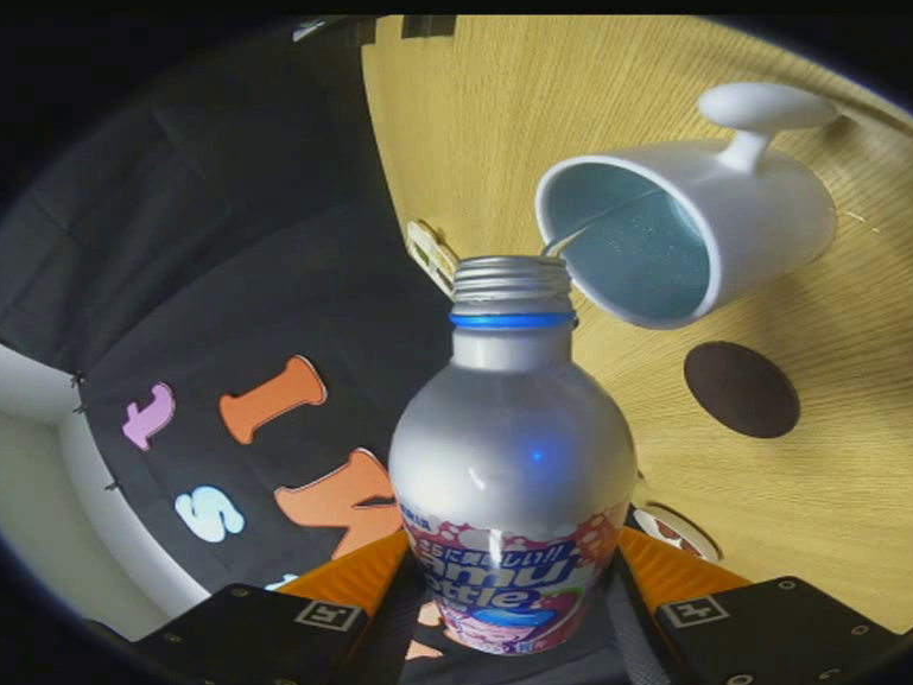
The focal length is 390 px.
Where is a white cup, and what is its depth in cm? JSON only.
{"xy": [709, 216], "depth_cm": 6.2}
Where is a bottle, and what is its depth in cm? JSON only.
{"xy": [514, 465], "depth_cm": 7.9}
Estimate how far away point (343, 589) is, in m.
0.089
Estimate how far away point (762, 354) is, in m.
0.139
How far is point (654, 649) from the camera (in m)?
0.061
